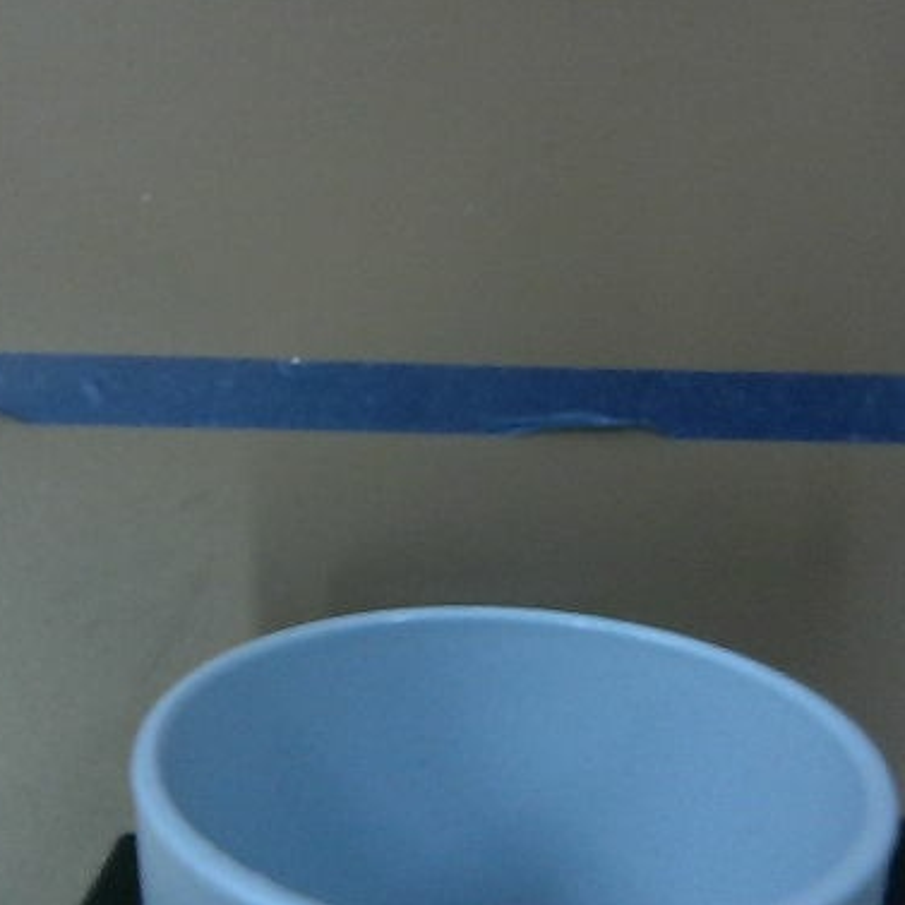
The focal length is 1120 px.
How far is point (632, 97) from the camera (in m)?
0.16
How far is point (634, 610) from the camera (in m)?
0.17
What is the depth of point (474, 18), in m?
0.15
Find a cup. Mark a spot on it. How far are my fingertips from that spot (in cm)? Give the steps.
Where the fingertips would meet: pixel (512, 851), depth ≈ 16.0 cm
Cup: pixel (433, 812), depth ≈ 14.8 cm
Forward = object depth - fingertip depth = 14.8 - 16.0 = -1.2 cm
Right of the fingertips ≈ -1.2 cm
Down from the fingertips ≈ -1.0 cm
Straight-line distance = √(forward² + right² + down²) = √((-1.2)² + (-1.2)² + (-1.0)²) = 2.0 cm
